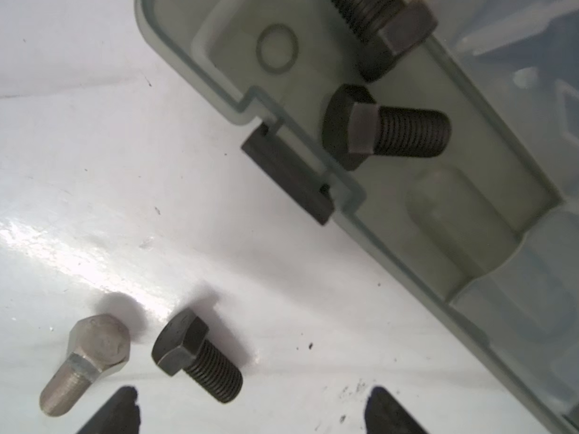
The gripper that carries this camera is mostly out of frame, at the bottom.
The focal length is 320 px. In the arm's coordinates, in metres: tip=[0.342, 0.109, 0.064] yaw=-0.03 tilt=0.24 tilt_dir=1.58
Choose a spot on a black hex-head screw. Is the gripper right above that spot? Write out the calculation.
Black hex-head screw: pixel (183, 349)
Going straight down, the gripper lands at: (253, 319)
Error right in the picture ~ -0.027 m
Error up in the picture ~ 0.000 m
Picture right, in the arm's axes = (cos(yaw), sin(yaw)) = (cos(-0.03), sin(-0.03)) = (1.000, -0.030)
Picture up, in the arm's axes = (-sin(yaw), cos(yaw)) = (0.030, 1.000)
Move = error right * picture right + error up * picture up = -0.027 * (1.000, -0.030) + 0.000 * (0.030, 1.000) = (-0.027, 0.001) m
Target = tip + move = (0.342, 0.109) + (-0.027, 0.001) = (0.315, 0.110) m
Length of the move = sqrt((-0.027)**2 + 0.001**2) = 0.027 m
Lined up (within 0.02 m)? 0.027 >= 0.02, so no
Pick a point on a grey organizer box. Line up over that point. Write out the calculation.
Grey organizer box: pixel (544, 233)
Going straight down, the gripper lands at: (253, 319)
Error right in the picture ~ 0.122 m
Error up in the picture ~ 0.041 m
Picture right, in the arm's axes = (cos(yaw), sin(yaw)) = (cos(-0.03), sin(-0.03)) = (1.000, -0.030)
Picture up, in the arm's axes = (-sin(yaw), cos(yaw)) = (0.030, 1.000)
Move = error right * picture right + error up * picture up = 0.122 * (1.000, -0.030) + 0.041 * (0.030, 1.000) = (0.123, 0.037) m
Target = tip + move = (0.342, 0.109) + (0.123, 0.037) = (0.465, 0.146) m
Length of the move = sqrt(0.123**2 + 0.037**2) = 0.128 m
Already lined up (within 0.02 m)? 0.128 >= 0.02, so no
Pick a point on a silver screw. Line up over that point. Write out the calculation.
Silver screw: pixel (98, 335)
Going straight down, the gripper lands at: (253, 319)
Error right in the picture ~ -0.066 m
Error up in the picture ~ -0.002 m
Picture right, in the arm's axes = (cos(yaw), sin(yaw)) = (cos(-0.03), sin(-0.03)) = (1.000, -0.030)
Picture up, in the arm's axes = (-sin(yaw), cos(yaw)) = (0.030, 1.000)
Move = error right * picture right + error up * picture up = -0.066 * (1.000, -0.030) + (-0.002) * (0.030, 1.000) = (-0.066, 0.000) m
Target = tip + move = (0.342, 0.109) + (-0.066, 0.000) = (0.276, 0.109) m
Length of the move = sqrt((-0.066)**2 + 0.000**2) = 0.066 m
Already lined up (within 0.02 m)? 0.066 >= 0.02, so no
